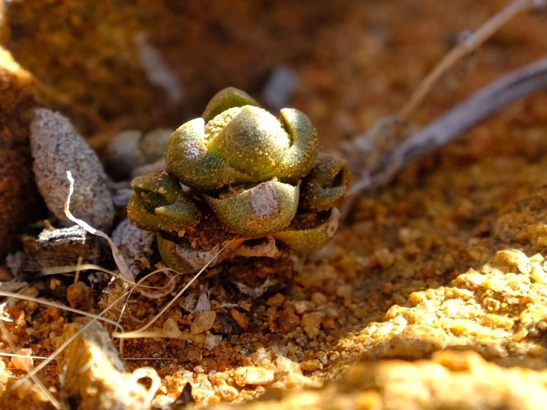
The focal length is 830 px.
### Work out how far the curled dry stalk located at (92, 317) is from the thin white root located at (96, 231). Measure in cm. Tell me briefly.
I'd say 0.9 cm.

